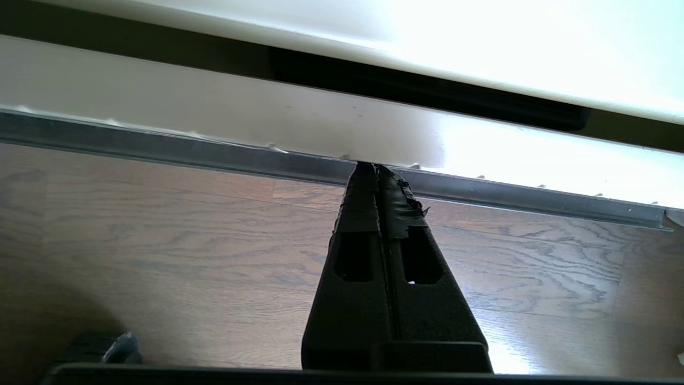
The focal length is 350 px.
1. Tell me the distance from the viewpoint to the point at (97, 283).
0.488 meters
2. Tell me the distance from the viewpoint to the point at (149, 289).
0.499 meters
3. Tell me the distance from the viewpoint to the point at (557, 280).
0.574 meters
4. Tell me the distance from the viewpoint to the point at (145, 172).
0.489 meters
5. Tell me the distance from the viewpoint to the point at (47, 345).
0.478 meters
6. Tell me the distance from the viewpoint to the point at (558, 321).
0.581 meters
